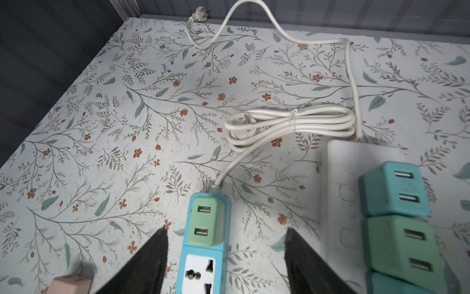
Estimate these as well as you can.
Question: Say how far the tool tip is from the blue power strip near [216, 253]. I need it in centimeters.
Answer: 10.7 centimeters

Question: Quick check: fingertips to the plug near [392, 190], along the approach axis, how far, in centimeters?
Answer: 4.0 centimeters

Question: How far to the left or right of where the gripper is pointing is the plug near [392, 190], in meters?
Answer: 0.137 meters to the right

